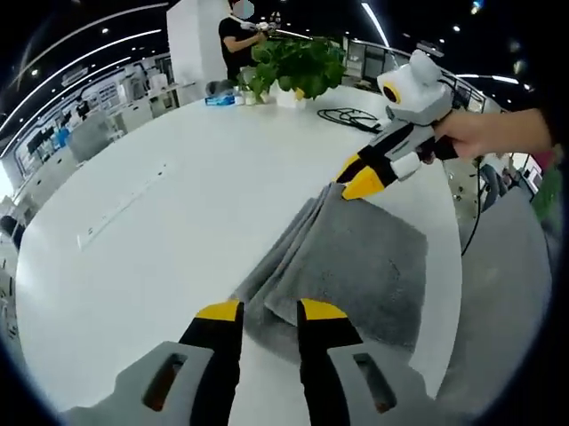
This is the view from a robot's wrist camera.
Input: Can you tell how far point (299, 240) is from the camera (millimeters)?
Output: approx. 192 mm
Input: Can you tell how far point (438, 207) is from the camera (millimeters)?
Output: approx. 279 mm
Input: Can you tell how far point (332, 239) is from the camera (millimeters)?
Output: approx. 183 mm
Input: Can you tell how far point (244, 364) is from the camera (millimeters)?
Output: approx. 133 mm
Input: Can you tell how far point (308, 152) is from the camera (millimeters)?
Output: approx. 381 mm
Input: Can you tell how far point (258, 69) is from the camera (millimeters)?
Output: approx. 490 mm
